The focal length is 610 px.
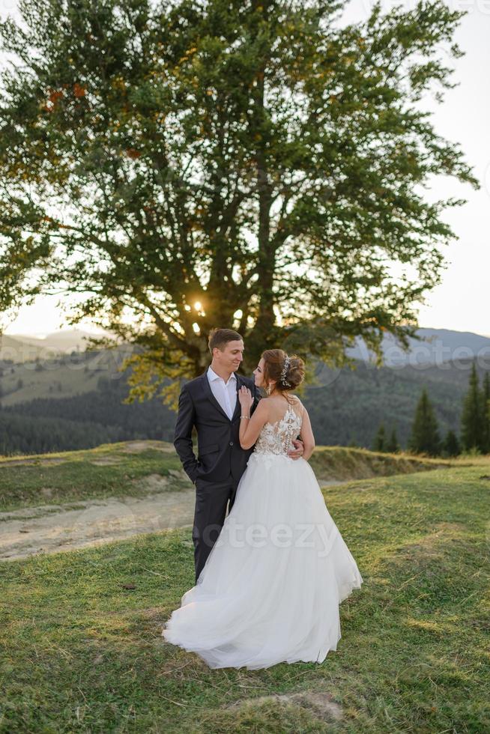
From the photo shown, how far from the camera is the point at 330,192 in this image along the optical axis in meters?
18.1

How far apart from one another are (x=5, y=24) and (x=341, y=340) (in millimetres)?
14118

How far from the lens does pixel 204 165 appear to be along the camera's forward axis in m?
17.5

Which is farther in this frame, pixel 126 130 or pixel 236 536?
pixel 126 130

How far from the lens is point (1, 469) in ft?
51.8

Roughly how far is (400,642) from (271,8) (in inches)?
775

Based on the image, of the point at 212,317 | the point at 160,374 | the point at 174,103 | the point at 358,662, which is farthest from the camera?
the point at 160,374

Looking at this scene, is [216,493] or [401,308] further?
[401,308]

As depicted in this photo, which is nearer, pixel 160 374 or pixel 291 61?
pixel 291 61

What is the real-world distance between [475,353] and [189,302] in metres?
10.9

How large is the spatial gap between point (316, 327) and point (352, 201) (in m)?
3.94

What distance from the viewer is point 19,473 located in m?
15.7

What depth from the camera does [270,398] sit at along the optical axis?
6121 mm

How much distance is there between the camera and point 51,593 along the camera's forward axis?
7.30 meters

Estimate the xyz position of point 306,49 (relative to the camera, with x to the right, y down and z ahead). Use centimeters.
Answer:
(179, -923, 1783)

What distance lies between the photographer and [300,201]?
16.9 m

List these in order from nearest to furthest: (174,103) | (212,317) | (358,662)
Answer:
(358,662) → (174,103) → (212,317)

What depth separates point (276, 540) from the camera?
230 inches

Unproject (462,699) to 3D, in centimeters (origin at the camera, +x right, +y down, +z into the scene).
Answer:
(175, 267, 493)

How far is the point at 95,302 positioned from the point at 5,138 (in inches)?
206

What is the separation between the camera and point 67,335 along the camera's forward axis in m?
23.1

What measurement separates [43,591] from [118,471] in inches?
379

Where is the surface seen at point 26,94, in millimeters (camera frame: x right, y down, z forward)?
(-6236, -7776, 17531)
